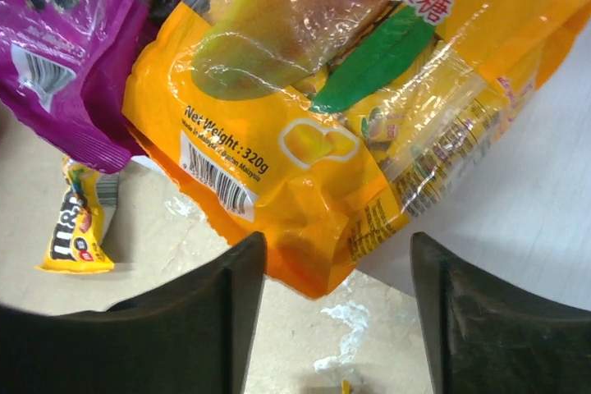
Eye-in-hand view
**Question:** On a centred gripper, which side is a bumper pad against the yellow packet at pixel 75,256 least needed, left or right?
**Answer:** right

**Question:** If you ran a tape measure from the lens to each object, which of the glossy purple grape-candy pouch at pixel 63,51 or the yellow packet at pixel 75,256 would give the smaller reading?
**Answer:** the glossy purple grape-candy pouch

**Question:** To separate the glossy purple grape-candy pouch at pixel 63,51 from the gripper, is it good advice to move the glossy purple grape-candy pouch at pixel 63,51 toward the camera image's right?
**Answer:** no

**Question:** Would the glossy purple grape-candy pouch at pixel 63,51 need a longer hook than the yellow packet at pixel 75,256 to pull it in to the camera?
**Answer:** no

